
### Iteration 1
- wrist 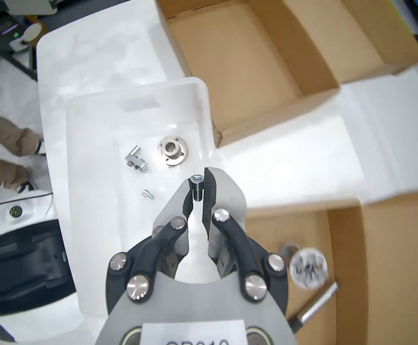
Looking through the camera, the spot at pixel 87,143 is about 0.25 meters away.

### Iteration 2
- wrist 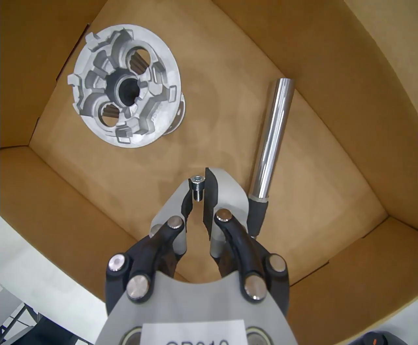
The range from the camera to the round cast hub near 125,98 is 0.08 meters.

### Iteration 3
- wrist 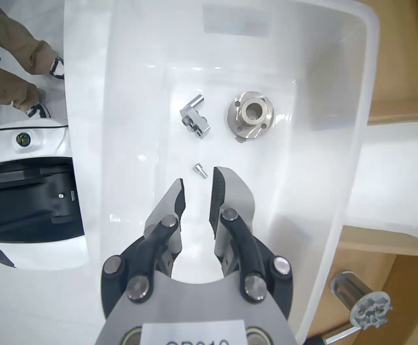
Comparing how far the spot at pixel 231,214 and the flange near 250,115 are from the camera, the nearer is the spot at pixel 231,214.

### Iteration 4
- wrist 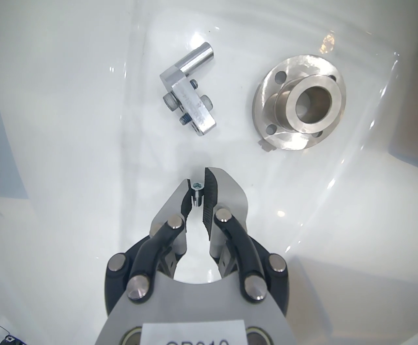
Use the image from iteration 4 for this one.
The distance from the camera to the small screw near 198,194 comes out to 0.12 meters.
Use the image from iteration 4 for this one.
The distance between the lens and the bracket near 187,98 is 0.11 meters.
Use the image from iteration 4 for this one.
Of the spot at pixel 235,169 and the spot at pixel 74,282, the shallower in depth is the spot at pixel 235,169.
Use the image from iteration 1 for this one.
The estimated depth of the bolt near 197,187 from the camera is 0.11 meters.
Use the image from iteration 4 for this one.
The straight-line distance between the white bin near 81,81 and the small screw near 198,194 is 0.13 meters.
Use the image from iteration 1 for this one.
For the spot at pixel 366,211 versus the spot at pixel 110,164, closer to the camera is the spot at pixel 366,211.
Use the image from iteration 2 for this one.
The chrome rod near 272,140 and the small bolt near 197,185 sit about 0.07 meters from each other.
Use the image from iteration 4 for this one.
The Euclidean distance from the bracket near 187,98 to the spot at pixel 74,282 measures 0.30 meters.
